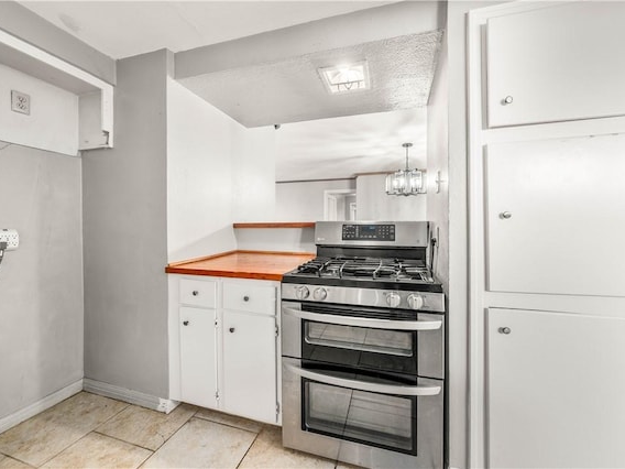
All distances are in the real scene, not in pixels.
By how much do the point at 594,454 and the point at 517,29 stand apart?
1.67 metres

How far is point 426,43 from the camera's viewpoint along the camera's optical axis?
1391 millimetres

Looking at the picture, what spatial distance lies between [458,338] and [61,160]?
2.54 metres

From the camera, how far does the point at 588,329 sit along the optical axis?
3.33 feet

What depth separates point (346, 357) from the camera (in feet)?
4.37

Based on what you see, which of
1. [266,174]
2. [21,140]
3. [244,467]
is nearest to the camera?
[244,467]

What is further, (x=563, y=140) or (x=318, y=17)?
(x=318, y=17)

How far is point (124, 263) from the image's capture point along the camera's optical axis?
1902mm

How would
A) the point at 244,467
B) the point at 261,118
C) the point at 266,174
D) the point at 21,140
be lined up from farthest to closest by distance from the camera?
the point at 266,174 → the point at 261,118 → the point at 21,140 → the point at 244,467

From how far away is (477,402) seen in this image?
1.15 m

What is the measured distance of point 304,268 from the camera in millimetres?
1575

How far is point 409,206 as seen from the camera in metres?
5.45

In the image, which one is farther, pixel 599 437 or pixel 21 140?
pixel 21 140

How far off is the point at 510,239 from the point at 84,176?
2.56 metres

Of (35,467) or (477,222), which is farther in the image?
(35,467)

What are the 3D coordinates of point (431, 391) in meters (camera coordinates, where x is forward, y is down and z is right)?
(1.19, 0.68, 0.52)

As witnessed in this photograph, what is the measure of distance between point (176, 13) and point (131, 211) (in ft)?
3.79

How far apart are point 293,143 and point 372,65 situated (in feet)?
7.78

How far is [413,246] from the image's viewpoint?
1.84m

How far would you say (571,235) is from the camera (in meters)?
1.02

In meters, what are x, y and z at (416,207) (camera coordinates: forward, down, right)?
(5.42, -0.53, 2.06)

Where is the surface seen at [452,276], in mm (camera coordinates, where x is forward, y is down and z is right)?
(1206, 186, 621)

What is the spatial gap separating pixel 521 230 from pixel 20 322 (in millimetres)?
2665
